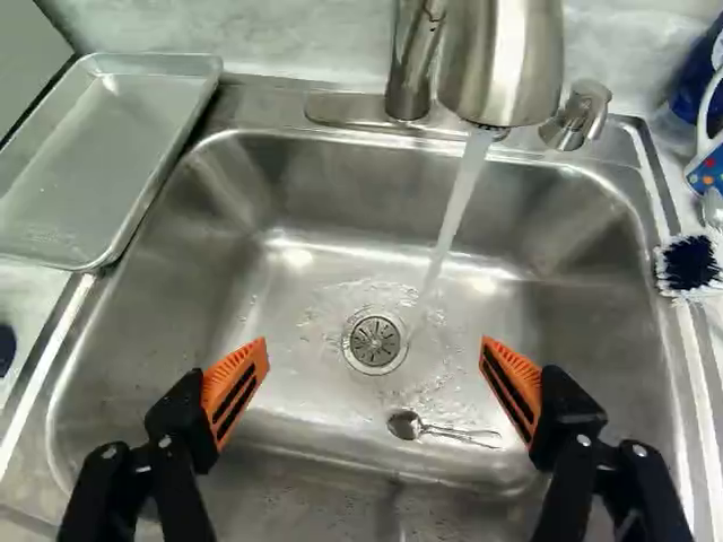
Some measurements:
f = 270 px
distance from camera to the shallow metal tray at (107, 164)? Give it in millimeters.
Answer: Roughly 315 millimeters.
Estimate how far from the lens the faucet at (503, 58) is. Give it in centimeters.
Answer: Roughly 10.2 centimeters.
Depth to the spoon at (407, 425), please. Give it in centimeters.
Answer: Roughly 40.3 centimeters.
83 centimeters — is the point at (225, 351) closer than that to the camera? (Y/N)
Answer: Y.
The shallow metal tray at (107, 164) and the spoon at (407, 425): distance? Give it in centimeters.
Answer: Roughly 52.4 centimeters.
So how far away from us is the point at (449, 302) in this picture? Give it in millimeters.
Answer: Roughly 453 millimeters.
